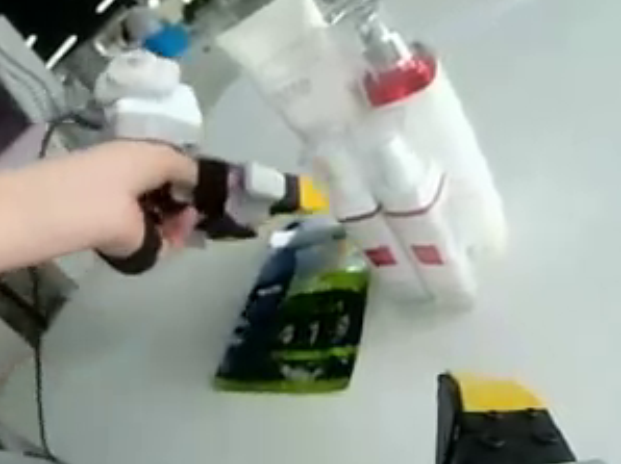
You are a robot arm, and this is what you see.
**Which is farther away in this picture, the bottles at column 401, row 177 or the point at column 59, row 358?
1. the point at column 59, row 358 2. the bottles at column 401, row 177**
1

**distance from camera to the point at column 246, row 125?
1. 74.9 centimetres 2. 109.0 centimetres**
1

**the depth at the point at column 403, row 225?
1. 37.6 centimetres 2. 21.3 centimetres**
2

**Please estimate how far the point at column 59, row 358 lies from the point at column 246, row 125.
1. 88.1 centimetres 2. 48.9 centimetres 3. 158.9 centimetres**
2

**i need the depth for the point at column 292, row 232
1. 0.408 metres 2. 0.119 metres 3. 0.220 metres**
1

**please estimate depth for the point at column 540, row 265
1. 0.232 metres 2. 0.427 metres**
1

